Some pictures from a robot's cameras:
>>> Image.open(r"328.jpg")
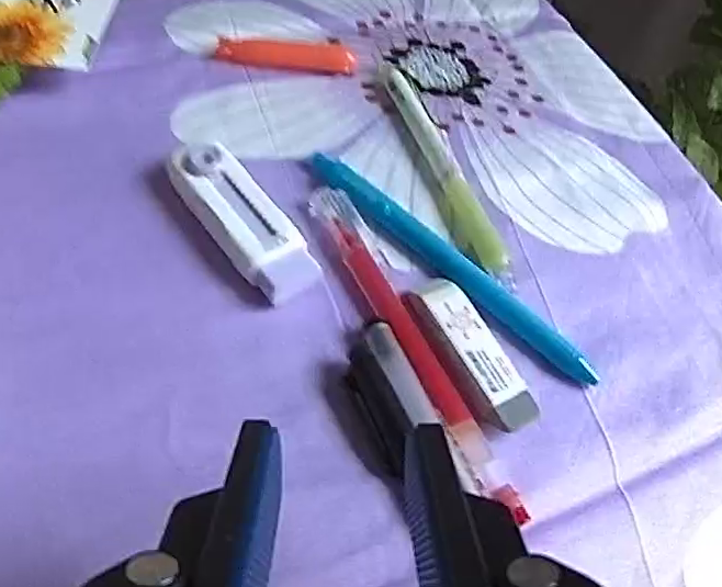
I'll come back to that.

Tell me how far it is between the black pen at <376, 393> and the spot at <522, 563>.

Straight line: 5.3 inches.

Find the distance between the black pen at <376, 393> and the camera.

That's 8.4 inches.

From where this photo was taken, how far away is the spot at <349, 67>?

I'd estimate 12.3 inches.

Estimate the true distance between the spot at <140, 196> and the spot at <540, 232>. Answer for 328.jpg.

Close to 6.5 inches.

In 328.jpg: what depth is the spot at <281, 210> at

It's roughly 10.3 inches from the lens.

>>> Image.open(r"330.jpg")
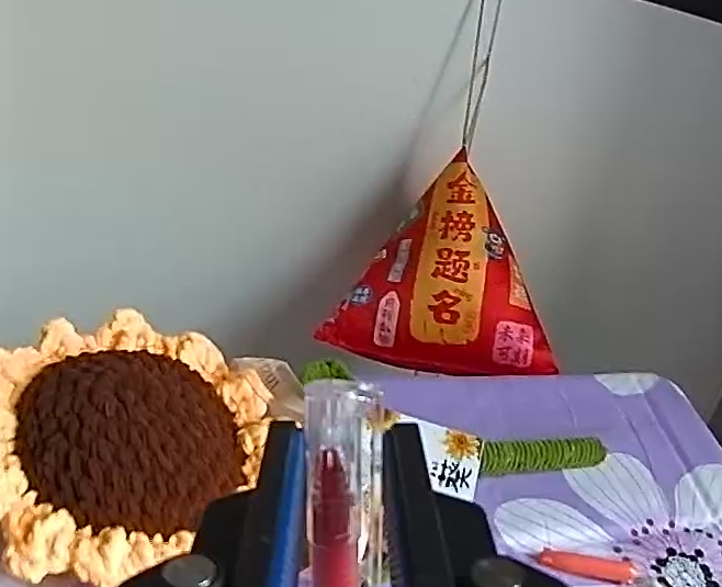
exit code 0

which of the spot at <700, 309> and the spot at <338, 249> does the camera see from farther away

Looks like the spot at <700, 309>.

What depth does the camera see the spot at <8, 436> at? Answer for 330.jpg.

Around 13.5 inches.

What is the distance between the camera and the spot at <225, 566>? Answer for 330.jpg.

About 3.2 inches from the camera.

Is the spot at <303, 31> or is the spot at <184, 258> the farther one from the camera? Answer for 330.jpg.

That's the spot at <184, 258>.

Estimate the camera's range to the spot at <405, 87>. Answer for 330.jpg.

24.0 inches from the camera.

